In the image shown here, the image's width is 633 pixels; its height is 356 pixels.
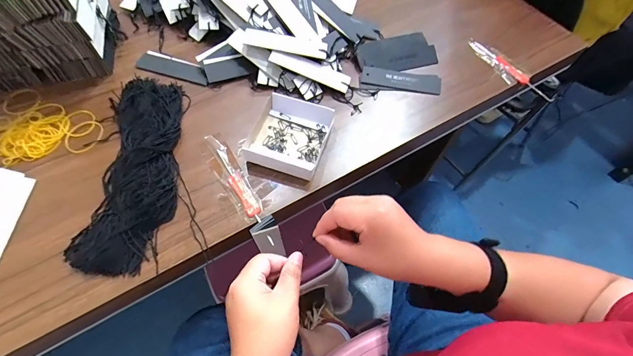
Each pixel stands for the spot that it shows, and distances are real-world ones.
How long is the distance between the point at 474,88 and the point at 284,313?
50.0 centimetres

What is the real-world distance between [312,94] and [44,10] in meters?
0.352

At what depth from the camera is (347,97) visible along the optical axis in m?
0.495

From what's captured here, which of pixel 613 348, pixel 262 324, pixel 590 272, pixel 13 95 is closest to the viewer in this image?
pixel 613 348

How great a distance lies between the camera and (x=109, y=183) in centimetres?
40.5

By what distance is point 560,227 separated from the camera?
4.102 ft

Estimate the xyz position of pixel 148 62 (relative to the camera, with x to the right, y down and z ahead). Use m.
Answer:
(-0.272, -0.186, 0.511)

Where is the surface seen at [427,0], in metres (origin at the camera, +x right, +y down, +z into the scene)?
(0.206, -0.328, 0.585)

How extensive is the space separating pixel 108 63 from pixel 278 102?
27.9 cm

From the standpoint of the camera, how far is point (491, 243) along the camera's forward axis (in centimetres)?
33.7

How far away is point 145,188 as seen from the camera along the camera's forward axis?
0.375m

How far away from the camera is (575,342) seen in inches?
8.45

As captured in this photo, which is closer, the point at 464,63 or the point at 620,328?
the point at 620,328

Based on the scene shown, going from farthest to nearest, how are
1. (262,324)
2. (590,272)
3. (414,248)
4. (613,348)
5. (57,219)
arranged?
(57,219) > (590,272) > (414,248) > (262,324) > (613,348)

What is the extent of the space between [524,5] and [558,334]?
1.980 feet

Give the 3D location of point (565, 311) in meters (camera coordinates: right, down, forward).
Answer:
(0.246, 0.132, 0.313)

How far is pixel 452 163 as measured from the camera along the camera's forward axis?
1218 millimetres

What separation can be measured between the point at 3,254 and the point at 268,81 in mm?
391

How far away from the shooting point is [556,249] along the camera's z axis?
121.8 centimetres

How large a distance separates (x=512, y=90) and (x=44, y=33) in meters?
0.691

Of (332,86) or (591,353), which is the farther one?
(332,86)

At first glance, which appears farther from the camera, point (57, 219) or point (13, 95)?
point (13, 95)

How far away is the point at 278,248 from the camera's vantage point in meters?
0.379
